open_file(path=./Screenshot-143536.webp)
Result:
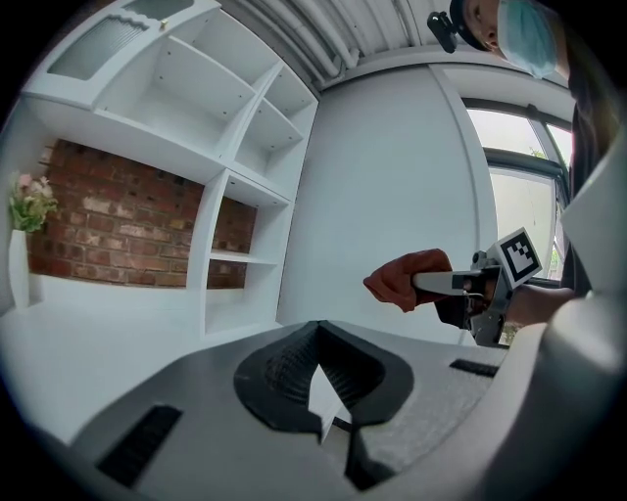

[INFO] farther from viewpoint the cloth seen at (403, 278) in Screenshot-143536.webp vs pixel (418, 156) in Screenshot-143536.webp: pixel (418, 156) in Screenshot-143536.webp
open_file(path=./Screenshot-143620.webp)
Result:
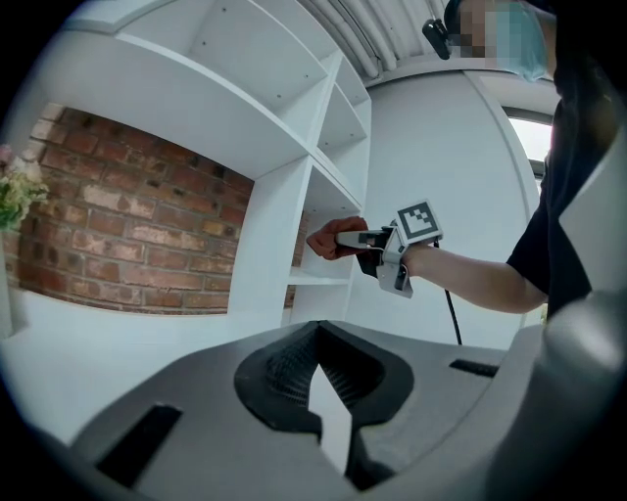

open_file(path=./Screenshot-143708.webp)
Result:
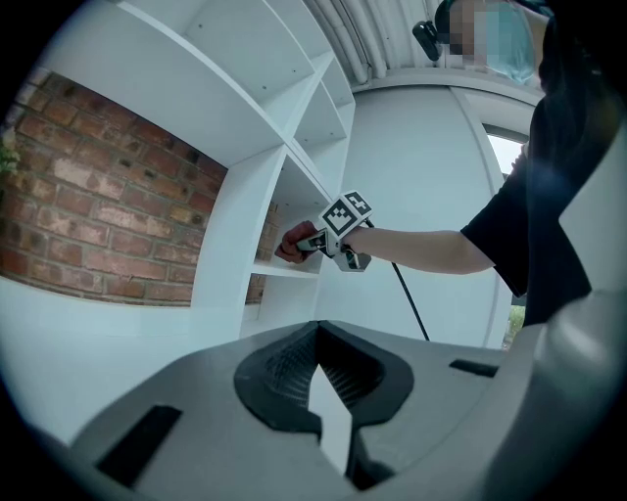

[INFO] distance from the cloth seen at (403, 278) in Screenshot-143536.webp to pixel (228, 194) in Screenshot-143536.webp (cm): 65.7
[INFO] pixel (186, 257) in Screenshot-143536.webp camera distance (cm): 52.2
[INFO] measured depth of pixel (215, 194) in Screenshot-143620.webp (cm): 40.0
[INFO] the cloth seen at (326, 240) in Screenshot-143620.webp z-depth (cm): 31.4
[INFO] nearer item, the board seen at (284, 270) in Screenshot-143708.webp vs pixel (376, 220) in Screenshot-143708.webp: board seen at (284, 270) in Screenshot-143708.webp
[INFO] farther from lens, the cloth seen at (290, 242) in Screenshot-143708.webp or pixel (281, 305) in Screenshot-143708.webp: pixel (281, 305) in Screenshot-143708.webp
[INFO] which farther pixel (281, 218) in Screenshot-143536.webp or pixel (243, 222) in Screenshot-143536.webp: pixel (243, 222) in Screenshot-143536.webp
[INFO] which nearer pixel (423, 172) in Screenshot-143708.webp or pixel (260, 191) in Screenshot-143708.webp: pixel (260, 191) in Screenshot-143708.webp
